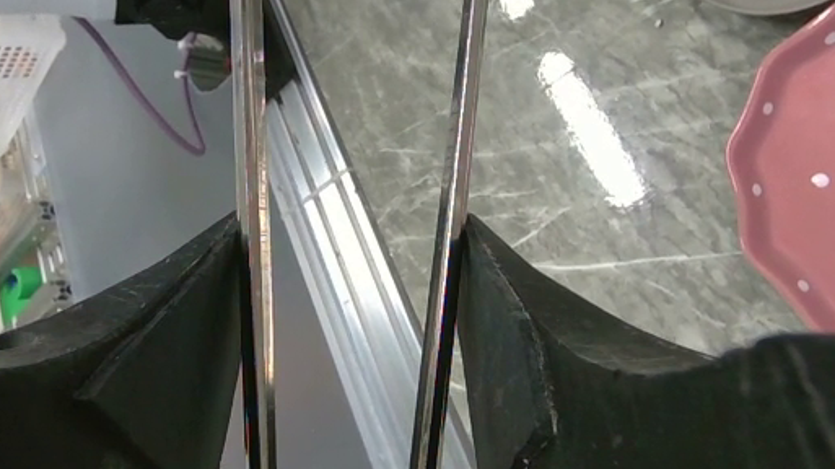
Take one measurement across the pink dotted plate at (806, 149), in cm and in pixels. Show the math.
True size ≈ 14.5 cm
Edges: (805, 26), (805, 319)
Size in the image = 319 - 26 = 293 px
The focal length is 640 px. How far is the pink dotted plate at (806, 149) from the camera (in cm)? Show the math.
Depth = focal length · true size / size in the image = 640 · 14.5 / 293 = 31.7 cm
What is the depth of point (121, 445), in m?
0.073
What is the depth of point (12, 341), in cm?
7.6
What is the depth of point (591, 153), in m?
0.407
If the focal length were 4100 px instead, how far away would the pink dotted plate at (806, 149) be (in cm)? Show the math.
Depth = focal length · true size / size in the image = 4100 · 14.5 / 293 = 202.9 cm
